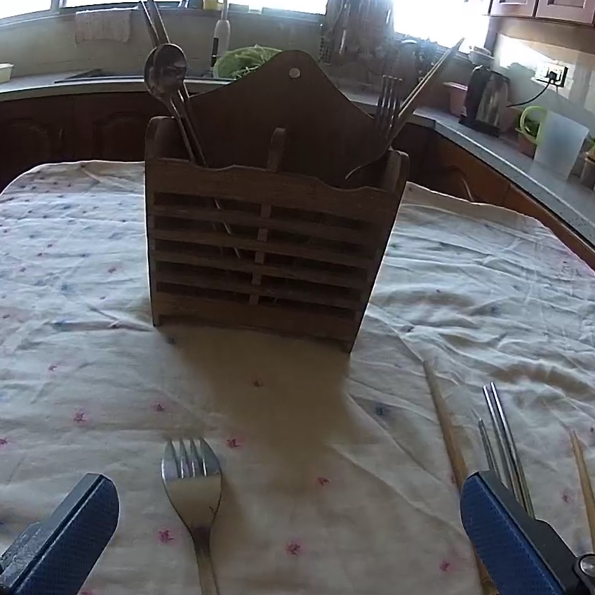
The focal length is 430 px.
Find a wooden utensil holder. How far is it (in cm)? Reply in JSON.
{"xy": [264, 248], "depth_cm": 25.2}
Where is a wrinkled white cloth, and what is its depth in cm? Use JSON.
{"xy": [27, 372], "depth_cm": 23.6}
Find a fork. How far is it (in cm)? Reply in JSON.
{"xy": [191, 470], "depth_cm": 19.9}
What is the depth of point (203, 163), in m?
0.255
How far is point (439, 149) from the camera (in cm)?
110.0
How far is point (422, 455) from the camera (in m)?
0.238
